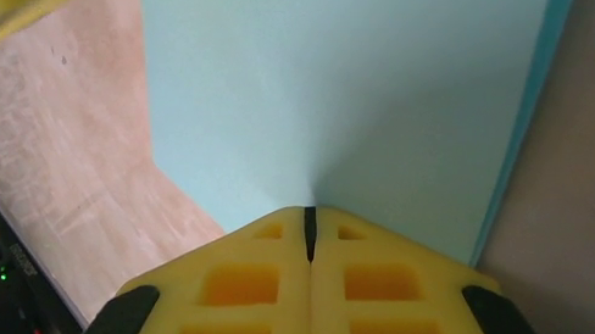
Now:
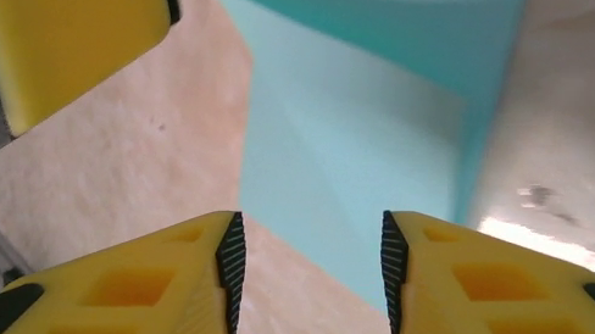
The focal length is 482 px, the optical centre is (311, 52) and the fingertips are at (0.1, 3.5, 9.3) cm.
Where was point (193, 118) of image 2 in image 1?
[90, 49]
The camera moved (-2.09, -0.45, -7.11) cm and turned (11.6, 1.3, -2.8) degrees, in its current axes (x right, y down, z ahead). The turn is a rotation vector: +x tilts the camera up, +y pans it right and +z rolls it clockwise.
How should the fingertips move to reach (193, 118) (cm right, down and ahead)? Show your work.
Match in image 1: (90, 49)
Lens distortion: small
Without the rotation = (90, 49) rotated by (-11.6, -1.3, 2.8) degrees = (71, 137)
Parallax in x = 71 − 193 = -122 px
Pixels from centre = 71 − 311 = -240 px
Depth = (focal length × move right − pixels from centre × move ahead) ÷ parallax = (482 × (-2.09) − (-240) × (-7.11)) ÷ (-122) = (-1007.38 − 1706.4) ÷ (-122) = -2713.78 ÷ (-122) = 22.2 cm
Right of the camera = (x − centre x) × depth ÷ focal length = (193 − 311) × 22.2 ÷ 482 = -5.4 cm
Down from the camera = (y − centre y) × depth ÷ focal length = (118 − 52) × 22.2 ÷ 482 = 3.0 cm
From the fingertips = (right, down, depth) − fingertips = (-5.4, 3.0, 22.2) − (0.1, 3.5, 9.3) = (-5.5, -0.5, 12.9) cm
If I closed now, would that point be between the fingertips? no
